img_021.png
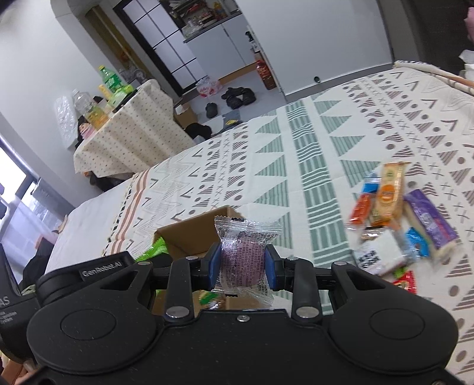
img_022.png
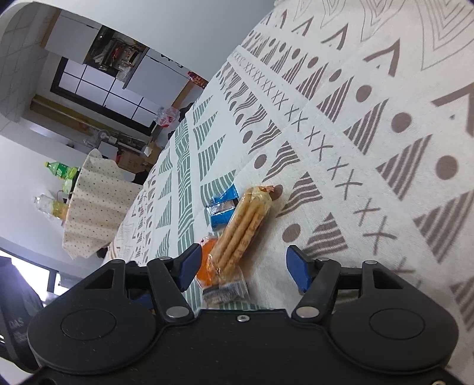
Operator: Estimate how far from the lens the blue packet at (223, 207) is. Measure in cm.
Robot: ~21.5cm
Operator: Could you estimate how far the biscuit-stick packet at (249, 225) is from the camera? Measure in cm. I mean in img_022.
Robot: ~17.4cm
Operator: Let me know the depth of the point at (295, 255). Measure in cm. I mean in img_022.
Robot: ~11.6cm
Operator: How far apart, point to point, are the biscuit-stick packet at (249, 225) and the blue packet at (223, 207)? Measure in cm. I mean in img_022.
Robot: ~5.0cm
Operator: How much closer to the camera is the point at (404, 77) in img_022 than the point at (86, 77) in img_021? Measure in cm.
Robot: 109.1cm
